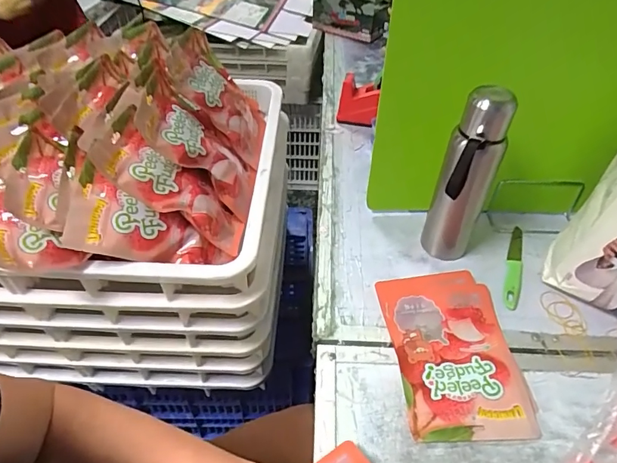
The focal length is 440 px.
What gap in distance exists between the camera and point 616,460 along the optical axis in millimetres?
496

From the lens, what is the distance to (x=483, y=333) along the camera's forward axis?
0.623 m

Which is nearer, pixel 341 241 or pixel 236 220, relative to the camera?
pixel 236 220

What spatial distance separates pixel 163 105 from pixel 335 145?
17.03 inches

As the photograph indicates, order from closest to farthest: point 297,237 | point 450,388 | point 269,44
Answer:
point 450,388
point 297,237
point 269,44

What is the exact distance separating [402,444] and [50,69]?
29.46 inches

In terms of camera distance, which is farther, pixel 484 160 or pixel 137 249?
pixel 484 160

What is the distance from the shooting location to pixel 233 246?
1.887 ft

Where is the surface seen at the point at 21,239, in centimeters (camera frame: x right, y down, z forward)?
(-32.9, 0.9, 49.9)

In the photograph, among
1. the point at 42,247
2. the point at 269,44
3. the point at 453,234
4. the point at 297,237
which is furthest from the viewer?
the point at 269,44

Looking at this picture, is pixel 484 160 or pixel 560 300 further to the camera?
pixel 560 300

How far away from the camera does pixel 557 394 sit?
1.852 feet

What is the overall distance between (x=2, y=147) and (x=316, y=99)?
42.54 inches

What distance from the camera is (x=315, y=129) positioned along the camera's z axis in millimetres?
1614

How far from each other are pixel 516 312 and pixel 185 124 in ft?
1.817

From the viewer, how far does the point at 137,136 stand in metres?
0.575

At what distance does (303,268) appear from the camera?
1.016 meters

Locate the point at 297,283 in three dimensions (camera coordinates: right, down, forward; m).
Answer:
(-0.024, 0.115, 0.964)

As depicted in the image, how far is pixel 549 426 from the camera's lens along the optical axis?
1.758 feet

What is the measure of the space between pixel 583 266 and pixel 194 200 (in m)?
0.550

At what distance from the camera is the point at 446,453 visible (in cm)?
50.9

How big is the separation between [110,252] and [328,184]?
0.453m

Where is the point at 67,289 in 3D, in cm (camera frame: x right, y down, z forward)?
(-32.2, 7.7, 58.1)
